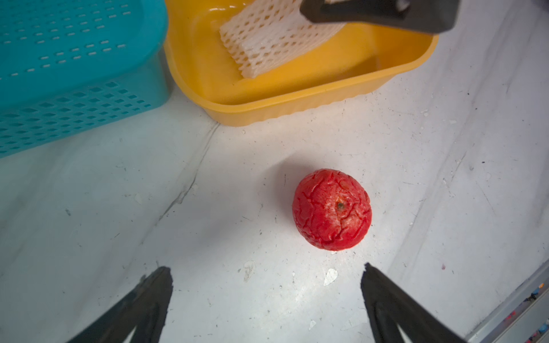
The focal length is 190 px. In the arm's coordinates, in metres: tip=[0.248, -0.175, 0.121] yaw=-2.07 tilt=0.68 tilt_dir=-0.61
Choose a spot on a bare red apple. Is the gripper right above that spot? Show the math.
Bare red apple: pixel (331, 209)
Going straight down, the gripper lands at: (261, 243)
Offset right in the image ≈ 0.051 m
Offset up in the image ≈ 0.031 m
Image right, in the arm's axes = (cos(yaw), sin(yaw)) = (cos(-2.07), sin(-2.07)) = (-0.479, -0.878)
Image up, in the arm's axes = (-sin(yaw), cos(yaw)) = (0.878, -0.479)
Move = offset right · image right + offset up · image up = 0.051 · (-0.479, -0.878) + 0.031 · (0.878, -0.479) = (0.003, -0.060) m
New position = tip + move = (0.248, -0.175) + (0.003, -0.060) = (0.251, -0.235) m
Length of the move = √(0.003² + (-0.060)²) = 0.060 m
Lined up (within 0.02 m)? 0.060 ≥ 0.02, so no
